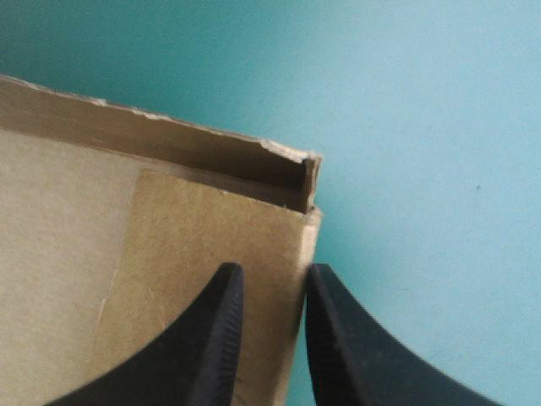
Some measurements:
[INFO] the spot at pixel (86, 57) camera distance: 0.24m
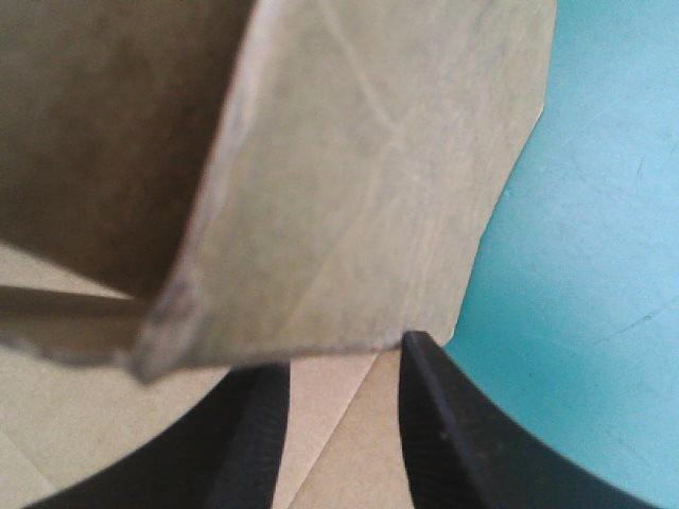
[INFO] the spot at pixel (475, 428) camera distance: 0.08m
